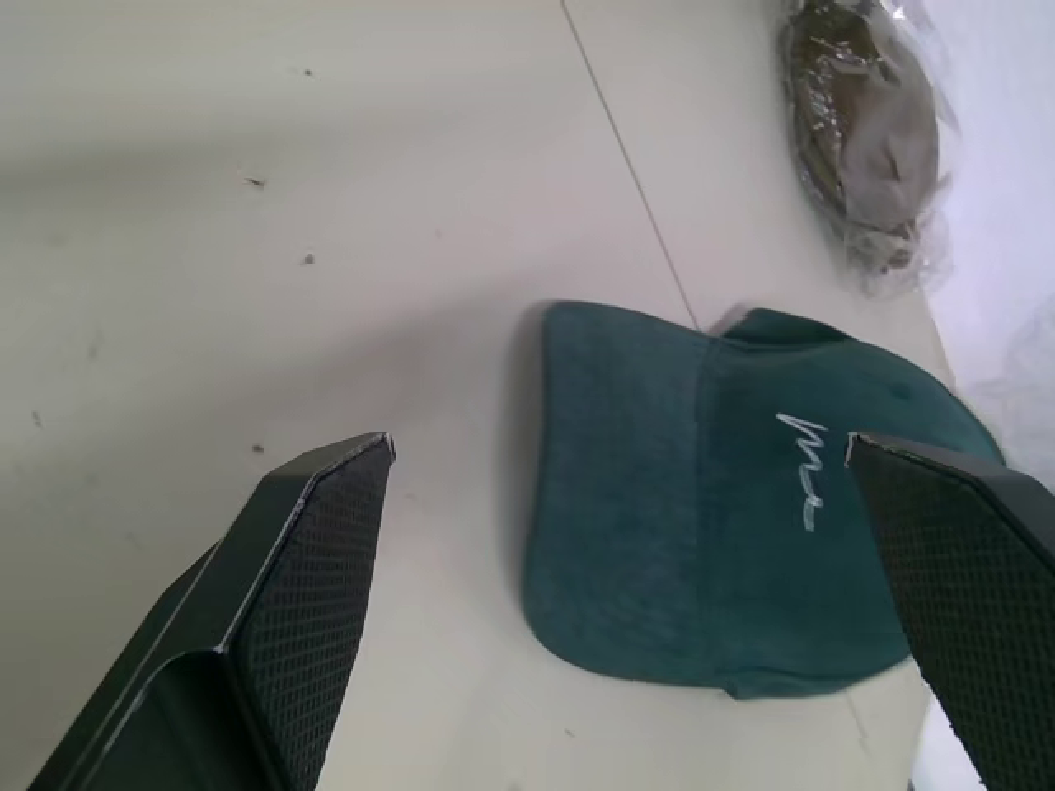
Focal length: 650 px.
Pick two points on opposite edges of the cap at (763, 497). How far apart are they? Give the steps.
True size ~ 18.4 cm
Endpoints: (748, 698), (777, 314)
Apparent size = sqrt((777 - 748)**2 + (698 - 314)**2) = 385 px
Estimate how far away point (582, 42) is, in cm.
31.9
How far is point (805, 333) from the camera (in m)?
0.330
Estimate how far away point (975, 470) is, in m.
0.077
